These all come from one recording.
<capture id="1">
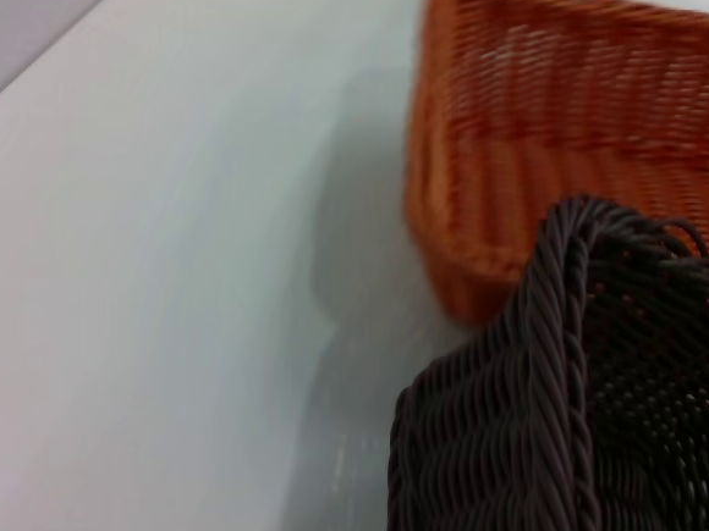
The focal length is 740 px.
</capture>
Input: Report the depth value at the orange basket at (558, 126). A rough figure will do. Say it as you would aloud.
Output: Forty-seven centimetres.
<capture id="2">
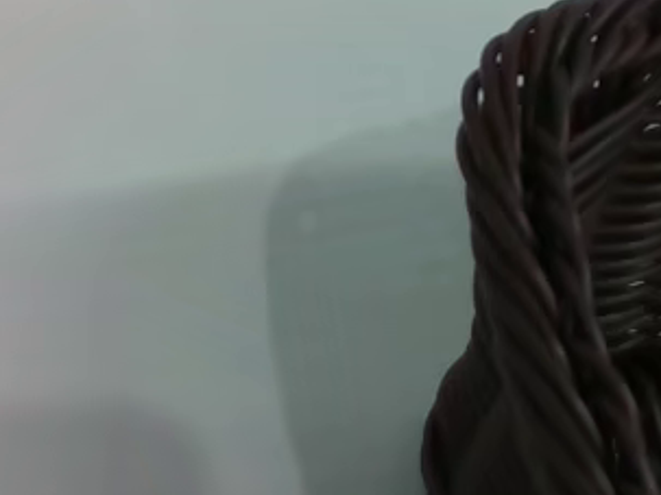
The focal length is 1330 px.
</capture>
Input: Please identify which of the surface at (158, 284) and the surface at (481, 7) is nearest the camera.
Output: The surface at (158, 284).
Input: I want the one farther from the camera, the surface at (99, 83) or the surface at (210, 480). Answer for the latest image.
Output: The surface at (99, 83).
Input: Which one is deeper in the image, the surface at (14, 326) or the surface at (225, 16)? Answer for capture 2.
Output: The surface at (225, 16).
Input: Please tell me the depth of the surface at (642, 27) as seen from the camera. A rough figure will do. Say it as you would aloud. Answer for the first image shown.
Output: Forty-three centimetres.
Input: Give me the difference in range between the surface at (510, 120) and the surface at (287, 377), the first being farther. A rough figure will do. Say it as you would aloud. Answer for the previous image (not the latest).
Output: Ten centimetres.
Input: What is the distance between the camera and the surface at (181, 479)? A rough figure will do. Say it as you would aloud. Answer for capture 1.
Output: Thirty-three centimetres.
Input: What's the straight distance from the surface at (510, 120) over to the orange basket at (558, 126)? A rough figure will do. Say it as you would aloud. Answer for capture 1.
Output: Three centimetres.
